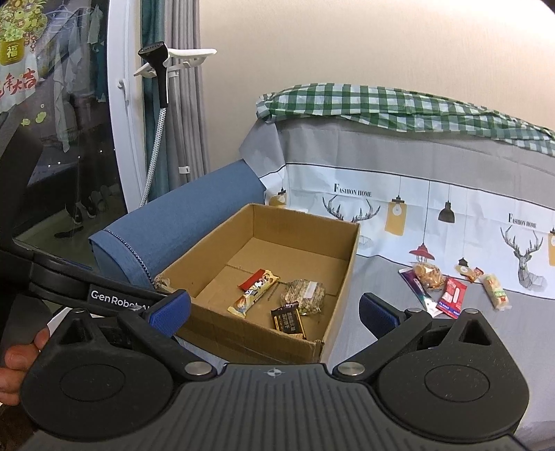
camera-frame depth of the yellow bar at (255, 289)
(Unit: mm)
The yellow bar at (255, 289) sits about 456 mm away.
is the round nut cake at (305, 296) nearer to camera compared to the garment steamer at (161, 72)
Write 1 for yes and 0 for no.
1
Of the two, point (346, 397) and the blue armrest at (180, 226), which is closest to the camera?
I'd say point (346, 397).
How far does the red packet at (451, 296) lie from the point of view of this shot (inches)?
Somewhere near 18.6 in.
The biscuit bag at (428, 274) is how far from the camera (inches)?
Roughly 20.5 in from the viewpoint.
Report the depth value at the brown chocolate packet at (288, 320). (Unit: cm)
Close to 40.2 cm.
